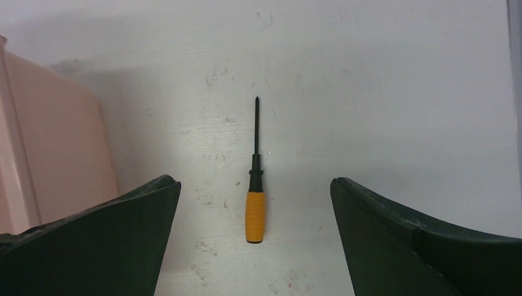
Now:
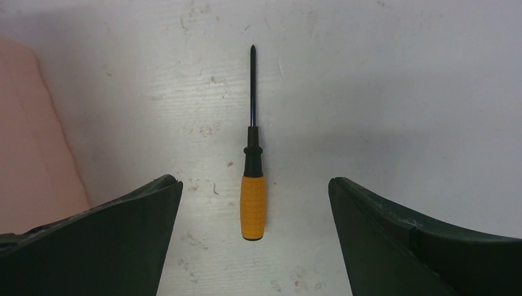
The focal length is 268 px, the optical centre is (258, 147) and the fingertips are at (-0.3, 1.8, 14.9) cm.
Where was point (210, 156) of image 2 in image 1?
[222, 177]
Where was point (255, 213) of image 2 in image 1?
[257, 220]
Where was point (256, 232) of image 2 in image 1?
[257, 236]
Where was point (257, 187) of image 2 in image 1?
[258, 199]
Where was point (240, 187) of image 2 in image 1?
[246, 201]
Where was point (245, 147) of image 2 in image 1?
[250, 170]
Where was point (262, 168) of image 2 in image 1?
[263, 186]
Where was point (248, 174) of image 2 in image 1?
[252, 190]
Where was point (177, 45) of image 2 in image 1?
[202, 95]
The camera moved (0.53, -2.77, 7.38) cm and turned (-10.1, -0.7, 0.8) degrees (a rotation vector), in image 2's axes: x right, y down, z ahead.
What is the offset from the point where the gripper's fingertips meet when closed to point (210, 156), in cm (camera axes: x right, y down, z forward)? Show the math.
In image 1: (222, 177)
Lens distortion: small
With the camera's turn undone = (222, 177) rotated by (10.1, 0.7, -0.8) degrees = (226, 130)
Shift in y = 130 - 156 = -26 px
Pixels from centre = 130 - 147 = -17 px
Depth = (focal length * move down - pixels from centre * move ahead) / shift = (268 * (-2.77) - (-17) * 7.38) / (-26) = (-742.36 - (-125.46)) / (-26) = -616.9 / (-26) = 23.7 cm
Right of the camera = (x - centre x) * depth / focal length = (210 - 258) * 23.7 / 268 = -4.2 cm
Down from the camera = (y - centre y) * depth / focal length = (156 - 147) * 23.7 / 268 = 0.8 cm
Offset = (right, down, depth) - fingertips = (-4.2, 0.8, 23.7) - (-0.3, 1.8, 14.9) = (-3.9, -1.0, 8.8) cm
Between the fingers? no
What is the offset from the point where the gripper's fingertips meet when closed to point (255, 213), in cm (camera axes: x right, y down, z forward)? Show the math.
In image 1: (257, 220)
Lens distortion: small
With the camera's turn undone = (257, 220) rotated by (10.1, 0.7, -0.8) degrees = (261, 171)
Shift in y = 171 - 213 = -42 px
Pixels from centre = 171 - 147 = 24 px
Depth = (focal length * move down - pixels from centre * move ahead) / shift = (268 * (-2.77) - 24 * 7.38) / (-42) = (-742.36 - 177.12) / (-42) = -919.48 / (-42) = 21.9 cm
Right of the camera = (x - centre x) * depth / focal length = (255 - 258) * 21.9 / 268 = -0.2 cm
Down from the camera = (y - centre y) * depth / focal length = (213 - 147) * 21.9 / 268 = 5.4 cm
Offset = (right, down, depth) - fingertips = (-0.2, 5.4, 21.9) - (-0.3, 1.8, 14.9) = (0.1, 3.6, 7.0) cm
Between the fingers? no
